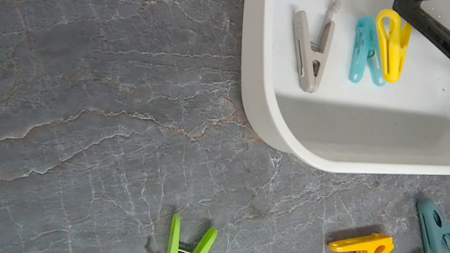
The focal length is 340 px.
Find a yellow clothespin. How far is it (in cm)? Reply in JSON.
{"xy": [393, 55], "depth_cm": 26.8}
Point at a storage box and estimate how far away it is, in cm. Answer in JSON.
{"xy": [363, 132], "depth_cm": 27.8}
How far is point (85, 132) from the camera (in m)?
0.200
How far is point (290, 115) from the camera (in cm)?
25.3
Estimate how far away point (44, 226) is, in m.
0.185
